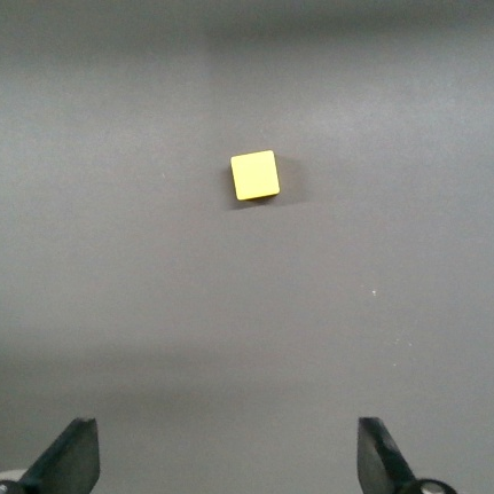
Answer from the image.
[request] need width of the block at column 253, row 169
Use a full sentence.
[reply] The block at column 253, row 169 is roughly 2.0 in across.
